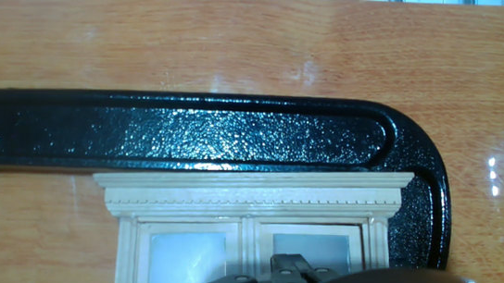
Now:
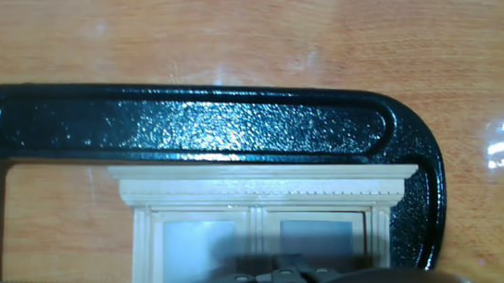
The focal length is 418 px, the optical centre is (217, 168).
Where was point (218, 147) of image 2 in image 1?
[209, 156]
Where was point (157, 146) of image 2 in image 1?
[145, 154]
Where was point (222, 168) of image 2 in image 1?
[213, 175]
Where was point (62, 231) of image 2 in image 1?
[41, 245]
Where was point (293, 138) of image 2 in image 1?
[289, 147]
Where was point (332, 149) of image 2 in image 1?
[329, 159]
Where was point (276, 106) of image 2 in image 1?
[271, 115]
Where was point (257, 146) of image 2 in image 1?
[250, 156]
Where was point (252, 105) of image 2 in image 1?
[246, 114]
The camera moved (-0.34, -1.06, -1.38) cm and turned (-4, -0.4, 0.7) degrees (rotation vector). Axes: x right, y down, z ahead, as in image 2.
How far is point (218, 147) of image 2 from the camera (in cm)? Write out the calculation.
In image 1: (209, 156)
Lens distortion: small
Corrected for the turn = (209, 156) rotated by (4, 0.4, -0.7) degrees = (212, 127)
Disparity in y = 127 - 147 = -20 px
Pixels from centre = 127 - 168 = -41 px
Depth = (focal length * move down - pixels from centre * move ahead) / disparity = (418 * (-1.06) - (-41) * (-1.38)) / (-20) = (-443.08 - 56.58) / (-20) = -499.66 / (-20) = 25.0 cm
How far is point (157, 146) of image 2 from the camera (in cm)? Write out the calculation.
In image 1: (145, 154)
Lens distortion: small
Corrected for the turn = (145, 154) rotated by (4, 0.4, -0.7) degrees = (147, 126)
Disparity in y = 126 - 146 = -20 px
Pixels from centre = 126 - 168 = -42 px
Depth = (focal length * move down - pixels from centre * move ahead) / disparity = (418 * (-1.06) - (-42) * (-1.38)) / (-20) = (-443.08 - 57.96) / (-20) = -501.04 / (-20) = 25.1 cm
